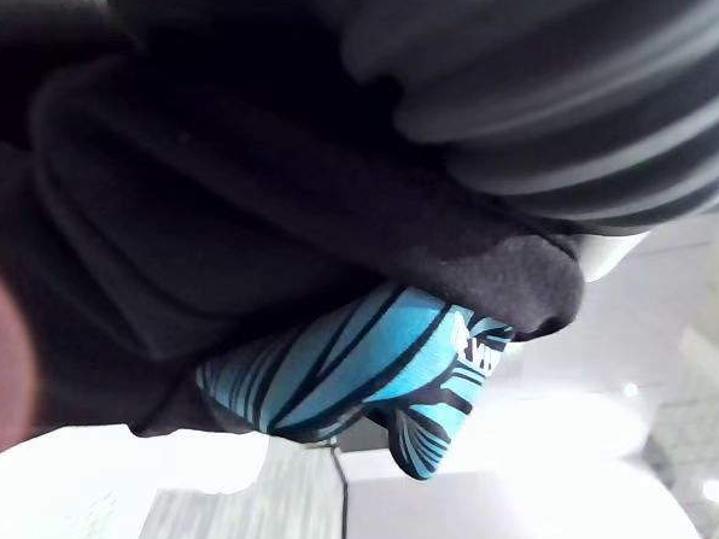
Say whether point (436, 379) is located less than 2 inches from the camera that shot this. True or false?

False

what is distance of point (48, 111) to the camera
In inches, please. Round it.

3 inches

Between point (409, 396) and point (683, 45), which is further from where the shot was taken?

Point (409, 396)

I'm trying to figure out if point (555, 81) or point (144, 428) is closer to the camera. Which?

Point (555, 81)

Could you check if point (422, 50) is closer to the camera than 1 inch? True or false?

False

How far apart, point to point, are point (48, 111) and point (683, 45) (inches)? Round it.

4 inches

